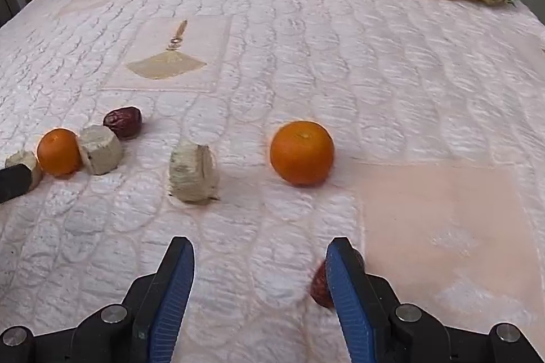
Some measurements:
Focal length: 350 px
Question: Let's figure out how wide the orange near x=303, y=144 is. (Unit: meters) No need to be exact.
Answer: around 0.03 meters

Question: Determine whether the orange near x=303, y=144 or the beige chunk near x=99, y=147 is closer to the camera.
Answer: the orange

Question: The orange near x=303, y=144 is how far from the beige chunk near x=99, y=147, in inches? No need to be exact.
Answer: around 5 inches

